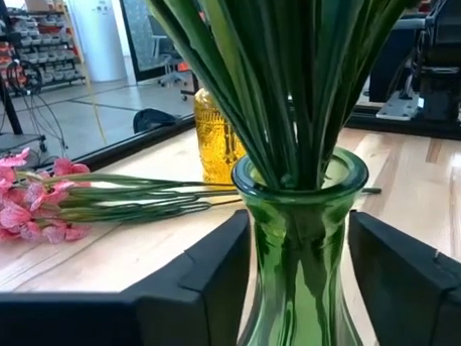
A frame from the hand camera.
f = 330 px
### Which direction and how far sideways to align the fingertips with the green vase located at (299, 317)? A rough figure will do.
Left: 2 mm.

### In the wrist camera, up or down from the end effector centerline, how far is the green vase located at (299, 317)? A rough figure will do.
Down: 20 mm.

